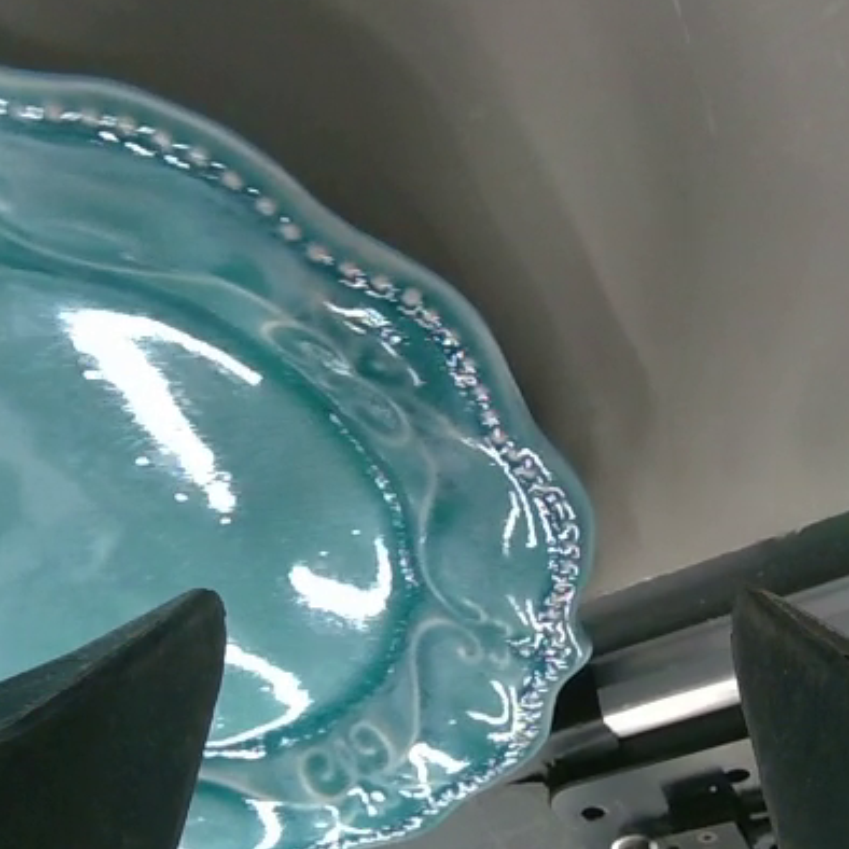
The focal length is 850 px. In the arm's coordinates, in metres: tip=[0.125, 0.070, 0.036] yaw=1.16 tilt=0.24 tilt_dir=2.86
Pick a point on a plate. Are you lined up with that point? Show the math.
Plate: at (119, 376)
Going straight down, the gripper lands at: (482, 544)
Error right in the picture ≈ -0.064 m
Error up in the picture ≈ 0.032 m
Picture right, in the arm's axes = (cos(yaw), sin(yaw)) = (cos(1.16), sin(1.16)) = (0.399, 0.917)
Picture up, in the arm's axes = (-sin(yaw), cos(yaw)) = (-0.917, 0.399)
Move = error right · picture right + error up · picture up = -0.064 · (0.399, 0.917) + 0.032 · (-0.917, 0.399) = (-0.055, -0.046) m
Target = tip + move = (0.125, 0.070) + (-0.055, -0.046) = (0.070, 0.024) m
Distance to move = √((-0.055)² + (-0.046)²) = 0.072 m
Lined up (within 0.02 m)? 0.072 ≥ 0.02, so no
